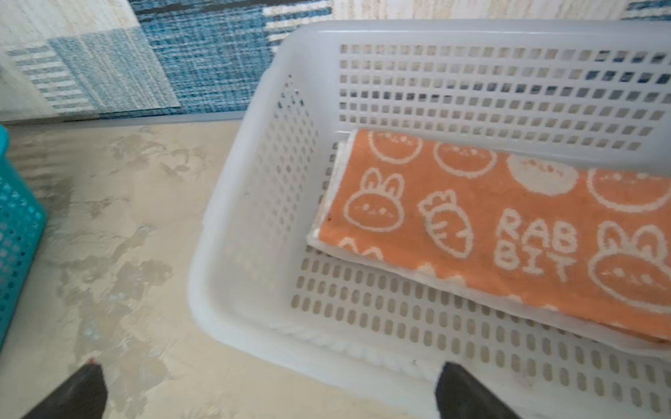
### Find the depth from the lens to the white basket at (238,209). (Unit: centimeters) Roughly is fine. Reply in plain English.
The camera sees the white basket at (238,209) at a depth of 23 cm.

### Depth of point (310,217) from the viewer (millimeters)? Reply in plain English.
In camera coordinates, point (310,217) has a depth of 326 mm.

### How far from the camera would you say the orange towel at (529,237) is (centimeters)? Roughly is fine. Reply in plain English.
The orange towel at (529,237) appears at a camera distance of 30 cm.

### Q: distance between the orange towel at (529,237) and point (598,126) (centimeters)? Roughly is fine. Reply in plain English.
The orange towel at (529,237) and point (598,126) sit about 11 cm from each other.

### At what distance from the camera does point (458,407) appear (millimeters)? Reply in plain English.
Looking through the camera, point (458,407) is about 96 mm away.

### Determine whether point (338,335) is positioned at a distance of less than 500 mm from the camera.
yes

